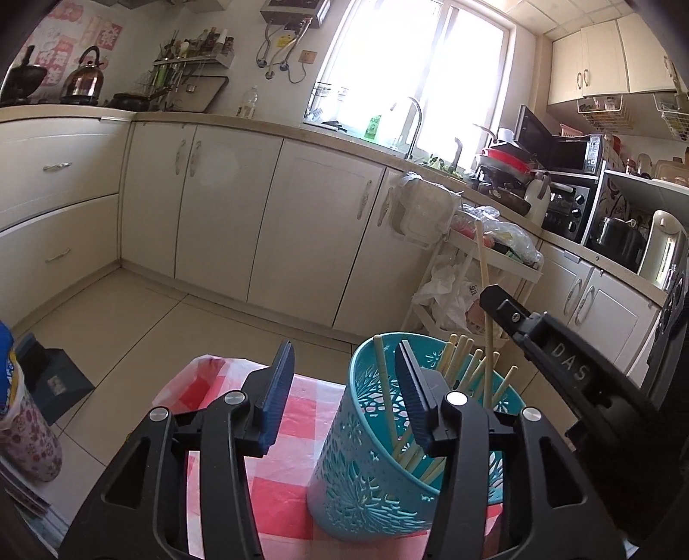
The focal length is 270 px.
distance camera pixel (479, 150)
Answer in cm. About 134.4 cm from the camera.
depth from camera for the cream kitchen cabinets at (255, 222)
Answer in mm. Roughly 928 mm.
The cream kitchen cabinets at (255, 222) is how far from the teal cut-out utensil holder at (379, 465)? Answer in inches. Close to 37.3 in.
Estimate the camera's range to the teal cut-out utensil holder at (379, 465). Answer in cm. Its depth is about 8.8 cm.
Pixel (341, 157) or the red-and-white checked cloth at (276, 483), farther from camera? Pixel (341, 157) is more distant.
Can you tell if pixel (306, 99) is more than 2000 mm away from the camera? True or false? false
